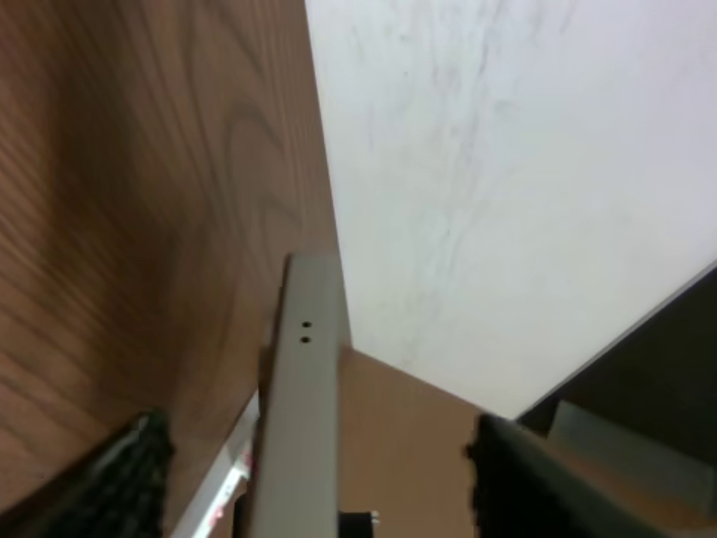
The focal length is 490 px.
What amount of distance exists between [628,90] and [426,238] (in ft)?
0.935

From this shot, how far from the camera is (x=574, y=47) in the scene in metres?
0.296

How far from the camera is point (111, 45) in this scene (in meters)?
0.222

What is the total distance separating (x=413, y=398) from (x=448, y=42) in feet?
2.728

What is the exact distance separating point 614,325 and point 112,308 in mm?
490

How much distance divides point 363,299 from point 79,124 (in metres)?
0.639

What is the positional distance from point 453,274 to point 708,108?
34.2 cm

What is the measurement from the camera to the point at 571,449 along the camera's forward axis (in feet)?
3.243

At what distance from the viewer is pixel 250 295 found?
1.599 ft

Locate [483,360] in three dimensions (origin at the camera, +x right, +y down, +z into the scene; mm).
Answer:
(201, 150, 801)

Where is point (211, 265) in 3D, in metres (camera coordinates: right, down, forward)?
(-0.121, -0.003, 0.393)

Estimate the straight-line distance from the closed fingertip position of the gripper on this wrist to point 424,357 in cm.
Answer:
85.4

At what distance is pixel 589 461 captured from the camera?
0.973 meters

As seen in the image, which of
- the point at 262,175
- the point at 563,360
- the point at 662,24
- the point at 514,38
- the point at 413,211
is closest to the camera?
the point at 662,24

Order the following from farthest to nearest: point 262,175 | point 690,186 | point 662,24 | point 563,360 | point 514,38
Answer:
point 563,360 → point 262,175 → point 690,186 → point 514,38 → point 662,24

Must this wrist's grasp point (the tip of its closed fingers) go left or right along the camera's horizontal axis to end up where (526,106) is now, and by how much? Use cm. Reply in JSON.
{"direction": "right", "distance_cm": 12.4}

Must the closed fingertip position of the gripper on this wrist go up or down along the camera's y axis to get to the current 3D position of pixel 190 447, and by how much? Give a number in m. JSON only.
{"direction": "down", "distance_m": 0.154}

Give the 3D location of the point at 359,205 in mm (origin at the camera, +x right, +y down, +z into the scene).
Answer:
(0, -75, 574)

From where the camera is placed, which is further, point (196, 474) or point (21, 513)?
point (196, 474)

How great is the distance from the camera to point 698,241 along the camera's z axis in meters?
0.380

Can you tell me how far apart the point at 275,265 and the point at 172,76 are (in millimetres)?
273

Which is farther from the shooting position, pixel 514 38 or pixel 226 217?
pixel 226 217

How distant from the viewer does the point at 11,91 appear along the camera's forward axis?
0.615ft

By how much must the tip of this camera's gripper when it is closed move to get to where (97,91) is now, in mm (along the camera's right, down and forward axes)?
(-119, -119, 130)

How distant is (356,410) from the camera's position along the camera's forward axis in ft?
3.385

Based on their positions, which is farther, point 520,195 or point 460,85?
point 520,195

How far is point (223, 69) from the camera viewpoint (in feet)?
1.000
